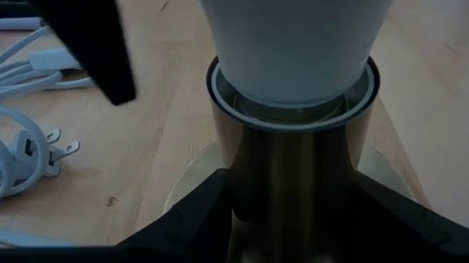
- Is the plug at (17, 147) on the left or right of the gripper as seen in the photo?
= left
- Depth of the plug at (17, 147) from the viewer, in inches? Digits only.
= 5.8
